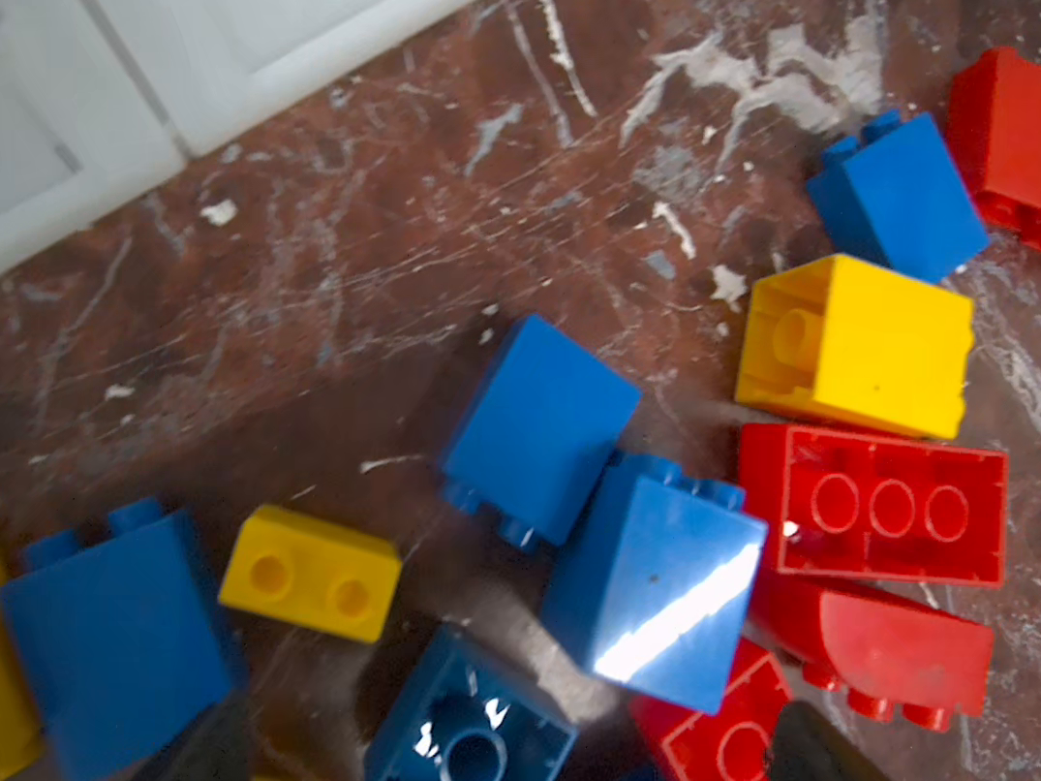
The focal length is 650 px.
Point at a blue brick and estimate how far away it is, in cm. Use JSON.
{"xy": [657, 566], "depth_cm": 13.4}
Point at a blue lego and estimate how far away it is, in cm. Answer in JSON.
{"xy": [475, 739], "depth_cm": 13.8}
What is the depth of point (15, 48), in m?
0.095
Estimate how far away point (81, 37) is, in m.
0.099
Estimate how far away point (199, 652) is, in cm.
12.6
